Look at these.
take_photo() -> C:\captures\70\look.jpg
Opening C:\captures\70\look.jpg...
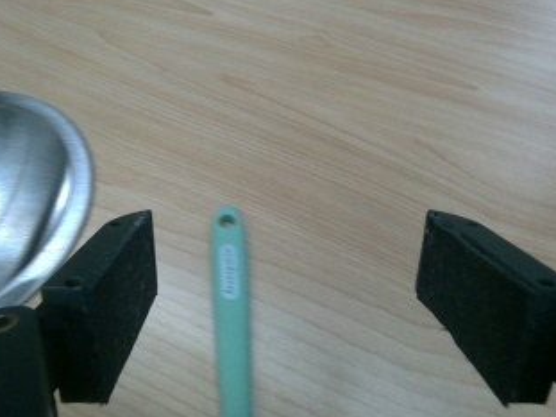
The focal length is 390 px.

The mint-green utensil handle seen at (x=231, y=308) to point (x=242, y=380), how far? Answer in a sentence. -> Measured point to point, the mint-green utensil handle seen at (x=231, y=308) and point (x=242, y=380) are 2.7 centimeters apart.
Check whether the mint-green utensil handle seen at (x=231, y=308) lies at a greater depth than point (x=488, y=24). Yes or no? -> No
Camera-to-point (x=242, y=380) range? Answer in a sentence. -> As far as I can tell, point (x=242, y=380) is 14.6 centimeters from the camera.
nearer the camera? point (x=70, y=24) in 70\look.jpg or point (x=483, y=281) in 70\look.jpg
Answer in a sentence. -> Depth-wise, of point (x=70, y=24) in 70\look.jpg and point (x=483, y=281) in 70\look.jpg, the nearer is point (x=483, y=281) in 70\look.jpg.
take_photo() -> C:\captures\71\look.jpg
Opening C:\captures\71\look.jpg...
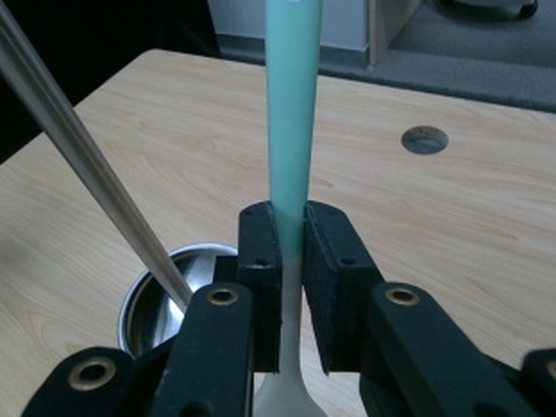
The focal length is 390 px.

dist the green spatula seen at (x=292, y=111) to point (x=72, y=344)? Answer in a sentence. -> Point (x=72, y=344) lies at a distance from the green spatula seen at (x=292, y=111) of about 37.4 centimeters.
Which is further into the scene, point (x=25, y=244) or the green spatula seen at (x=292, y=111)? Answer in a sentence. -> Seen from the camera, of point (x=25, y=244) and the green spatula seen at (x=292, y=111) the further one is point (x=25, y=244).
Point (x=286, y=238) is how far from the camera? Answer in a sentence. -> Point (x=286, y=238) sits 10.5 centimeters from the camera.
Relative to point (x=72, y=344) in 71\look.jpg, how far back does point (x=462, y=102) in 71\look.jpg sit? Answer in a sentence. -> The front-to-back separation from point (x=72, y=344) in 71\look.jpg back to point (x=462, y=102) in 71\look.jpg is 11.9 centimeters.
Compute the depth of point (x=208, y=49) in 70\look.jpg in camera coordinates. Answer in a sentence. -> The z-distance from the camera to point (x=208, y=49) in 70\look.jpg is 24.4 centimeters.
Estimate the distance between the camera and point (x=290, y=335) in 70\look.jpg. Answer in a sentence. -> As far as I can tell, point (x=290, y=335) in 70\look.jpg is 15.8 centimeters from the camera.
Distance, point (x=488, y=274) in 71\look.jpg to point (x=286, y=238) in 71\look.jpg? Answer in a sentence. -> The direct distance between point (x=488, y=274) in 71\look.jpg and point (x=286, y=238) in 71\look.jpg works out to 29.5 centimeters.
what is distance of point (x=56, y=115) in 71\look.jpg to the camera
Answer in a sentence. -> The camera sees point (x=56, y=115) in 71\look.jpg at a depth of 18.7 centimeters.
